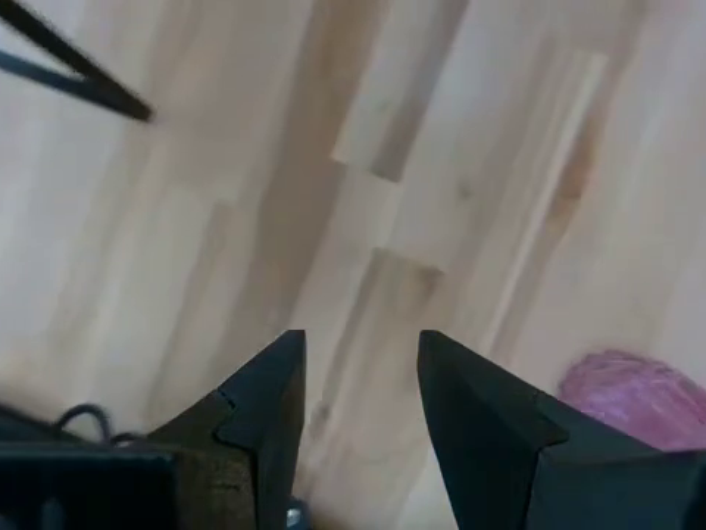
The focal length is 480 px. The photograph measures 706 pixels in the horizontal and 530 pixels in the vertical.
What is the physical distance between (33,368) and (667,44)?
1.428ft

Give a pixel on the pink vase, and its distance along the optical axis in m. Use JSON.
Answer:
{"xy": [652, 405], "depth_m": 0.295}

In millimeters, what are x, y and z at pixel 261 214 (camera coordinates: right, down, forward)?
(-56, -31, 289)

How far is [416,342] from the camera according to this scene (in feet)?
0.960

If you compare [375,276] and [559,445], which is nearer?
[559,445]

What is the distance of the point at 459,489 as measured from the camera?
0.084 m

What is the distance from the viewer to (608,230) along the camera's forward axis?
0.294 m

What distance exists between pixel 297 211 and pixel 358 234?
0.039m

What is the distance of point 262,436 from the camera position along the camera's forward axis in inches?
2.39

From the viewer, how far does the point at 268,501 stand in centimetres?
6.5

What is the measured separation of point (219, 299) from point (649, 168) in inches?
10.65

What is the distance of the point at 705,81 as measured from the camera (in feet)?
0.960

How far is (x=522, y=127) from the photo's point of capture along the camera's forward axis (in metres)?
0.291

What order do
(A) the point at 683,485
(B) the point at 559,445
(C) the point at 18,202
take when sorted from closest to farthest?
(A) the point at 683,485 < (B) the point at 559,445 < (C) the point at 18,202

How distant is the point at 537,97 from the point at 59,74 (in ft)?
0.961

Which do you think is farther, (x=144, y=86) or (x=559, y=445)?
(x=144, y=86)

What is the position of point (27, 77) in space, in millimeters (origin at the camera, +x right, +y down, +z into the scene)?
(-203, -117, 284)

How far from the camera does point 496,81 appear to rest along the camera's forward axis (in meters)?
0.290
